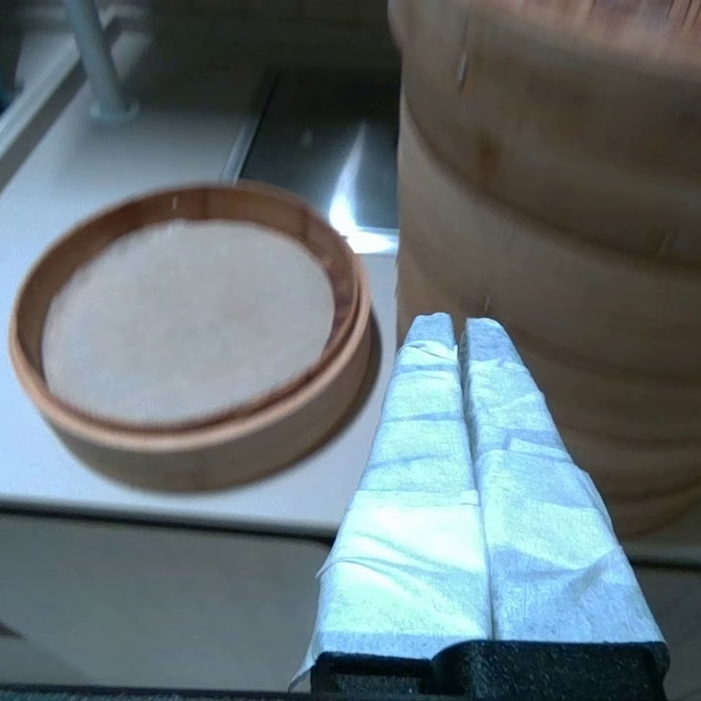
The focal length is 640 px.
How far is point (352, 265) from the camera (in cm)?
49.1
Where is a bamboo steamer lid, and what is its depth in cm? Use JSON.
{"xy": [160, 444], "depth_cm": 40.9}
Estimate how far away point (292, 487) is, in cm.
45.5
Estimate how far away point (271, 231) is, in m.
0.563
